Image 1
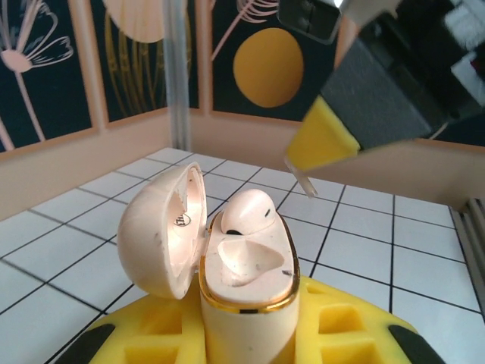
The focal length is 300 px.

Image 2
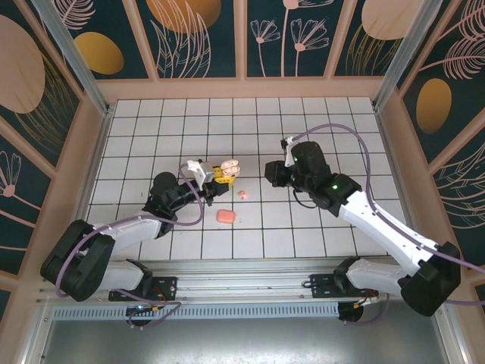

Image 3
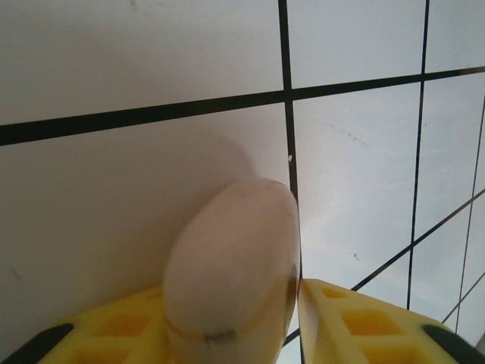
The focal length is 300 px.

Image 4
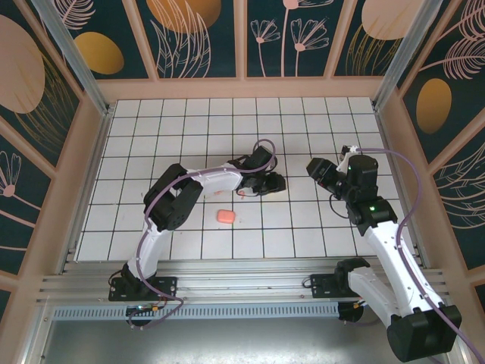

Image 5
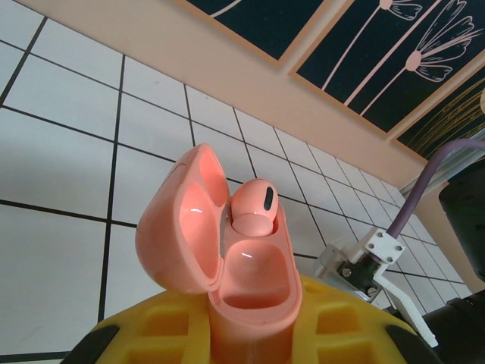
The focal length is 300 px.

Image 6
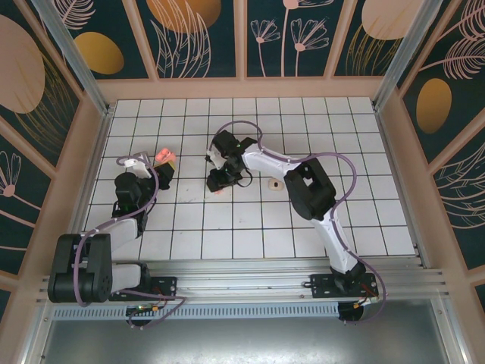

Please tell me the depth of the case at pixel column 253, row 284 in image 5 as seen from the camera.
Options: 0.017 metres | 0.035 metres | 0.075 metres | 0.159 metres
0.075 metres
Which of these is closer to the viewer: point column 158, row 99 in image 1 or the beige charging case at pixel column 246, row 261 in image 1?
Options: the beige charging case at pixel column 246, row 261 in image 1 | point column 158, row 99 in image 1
the beige charging case at pixel column 246, row 261 in image 1
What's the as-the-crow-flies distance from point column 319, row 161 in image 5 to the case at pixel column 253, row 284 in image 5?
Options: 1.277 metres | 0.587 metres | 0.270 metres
0.587 metres
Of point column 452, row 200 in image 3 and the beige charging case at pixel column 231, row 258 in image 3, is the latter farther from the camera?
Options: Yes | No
No
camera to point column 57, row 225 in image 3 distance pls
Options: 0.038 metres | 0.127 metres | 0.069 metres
0.069 metres
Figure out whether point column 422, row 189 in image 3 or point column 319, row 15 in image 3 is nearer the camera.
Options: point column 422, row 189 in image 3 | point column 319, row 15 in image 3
point column 319, row 15 in image 3
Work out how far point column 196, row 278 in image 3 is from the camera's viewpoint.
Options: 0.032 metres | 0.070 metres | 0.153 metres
0.070 metres
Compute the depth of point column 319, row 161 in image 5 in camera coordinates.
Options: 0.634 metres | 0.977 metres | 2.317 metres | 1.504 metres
0.634 metres
